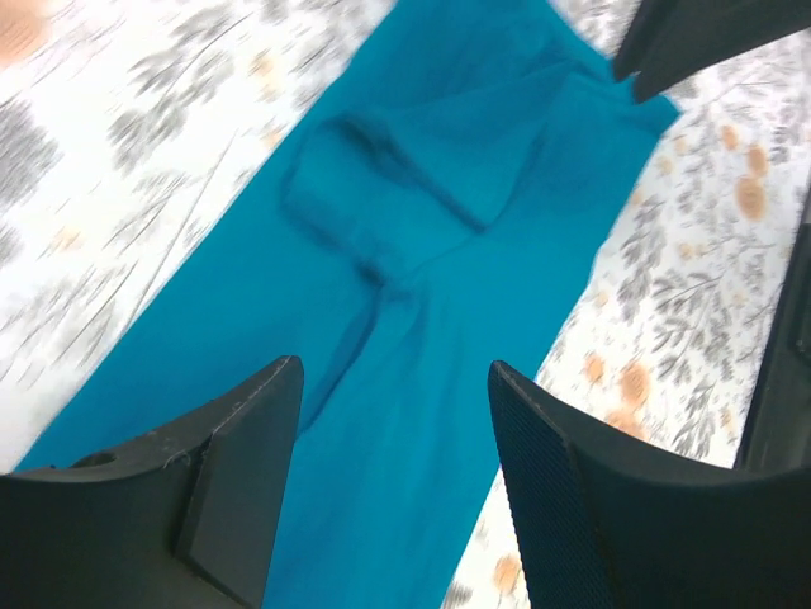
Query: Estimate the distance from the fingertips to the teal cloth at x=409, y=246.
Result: The gap between the jaw tips and the teal cloth at x=409, y=246 is about 0.135 m.
